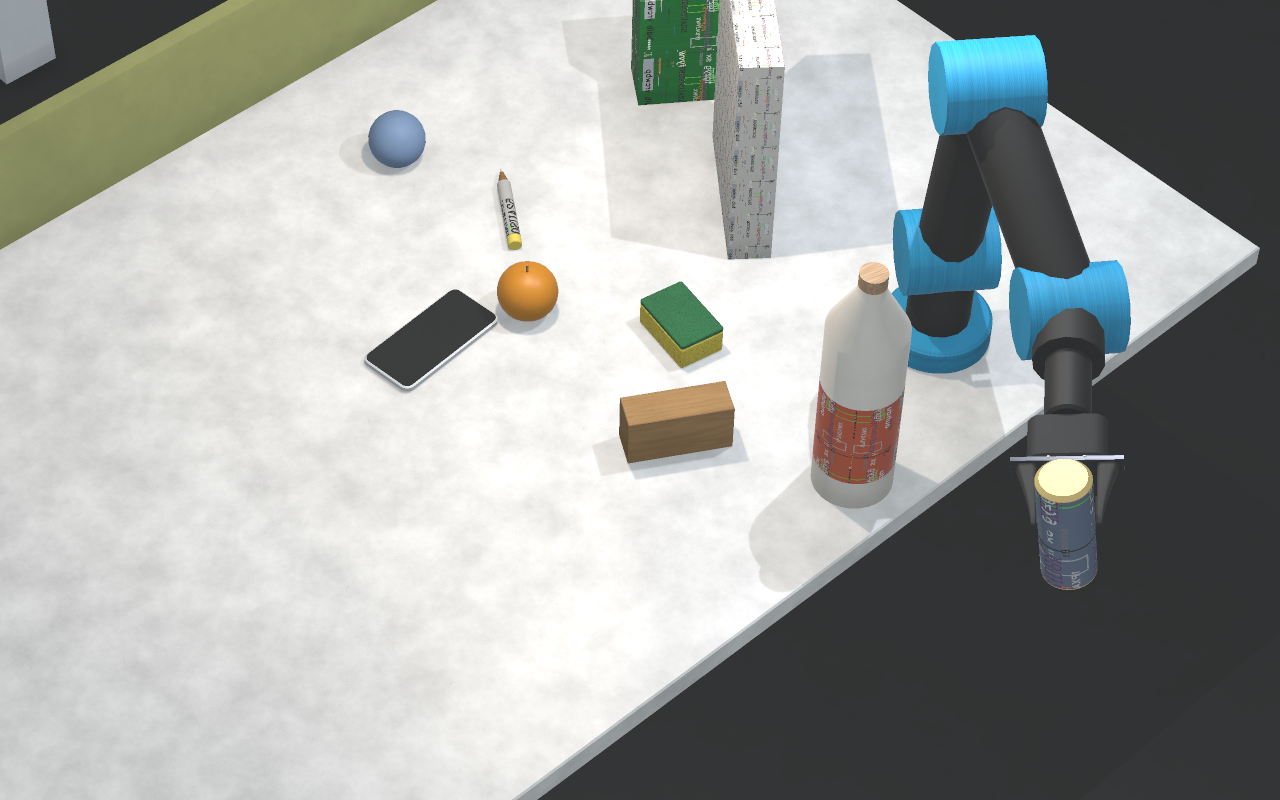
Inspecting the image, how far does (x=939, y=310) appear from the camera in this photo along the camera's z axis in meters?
3.297

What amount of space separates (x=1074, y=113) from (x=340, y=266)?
158.5 cm

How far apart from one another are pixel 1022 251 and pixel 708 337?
46.0cm

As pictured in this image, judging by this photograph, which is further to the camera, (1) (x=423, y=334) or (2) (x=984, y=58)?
(1) (x=423, y=334)

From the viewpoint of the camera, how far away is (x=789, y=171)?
139.73 inches

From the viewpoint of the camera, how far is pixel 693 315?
3341 millimetres

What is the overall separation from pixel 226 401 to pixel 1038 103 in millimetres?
941

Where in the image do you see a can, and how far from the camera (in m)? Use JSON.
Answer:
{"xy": [1066, 523], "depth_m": 2.780}

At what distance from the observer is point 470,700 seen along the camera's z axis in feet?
9.950

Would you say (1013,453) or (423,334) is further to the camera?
(1013,453)

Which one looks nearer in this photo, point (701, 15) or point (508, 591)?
point (508, 591)

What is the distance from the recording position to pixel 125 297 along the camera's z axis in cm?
339.3

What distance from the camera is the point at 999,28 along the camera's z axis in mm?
4756

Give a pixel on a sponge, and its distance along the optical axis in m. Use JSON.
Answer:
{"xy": [681, 324], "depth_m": 3.332}

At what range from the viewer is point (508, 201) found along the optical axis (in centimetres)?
348.4

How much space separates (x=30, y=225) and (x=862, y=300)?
101.5 centimetres

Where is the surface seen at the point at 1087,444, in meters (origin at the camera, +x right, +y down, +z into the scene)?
(0.422, 0.042, 2.867)

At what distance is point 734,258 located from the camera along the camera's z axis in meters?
3.450

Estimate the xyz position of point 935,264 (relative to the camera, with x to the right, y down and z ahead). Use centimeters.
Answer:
(31.4, -14.4, 323.2)
